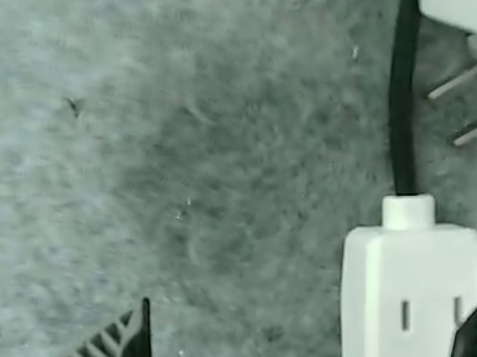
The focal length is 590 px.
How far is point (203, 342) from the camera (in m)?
0.123
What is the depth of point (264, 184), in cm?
11.5
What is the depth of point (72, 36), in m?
0.105
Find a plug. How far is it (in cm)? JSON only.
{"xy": [415, 277], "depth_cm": 10.8}
